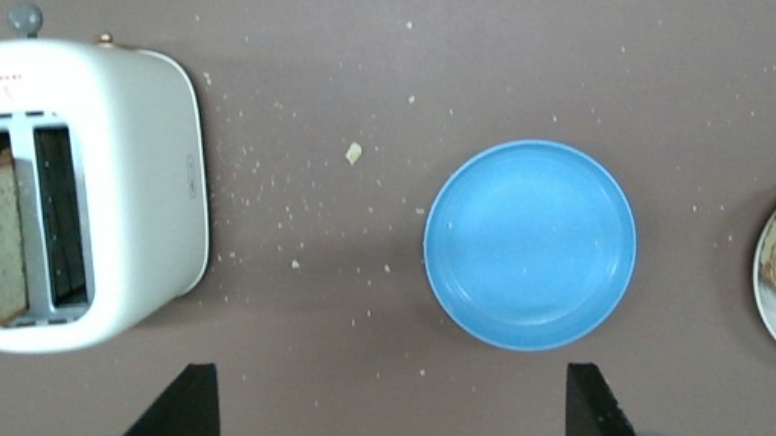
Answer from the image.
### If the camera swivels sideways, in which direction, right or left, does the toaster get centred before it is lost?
left

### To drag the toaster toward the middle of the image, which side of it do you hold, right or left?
right

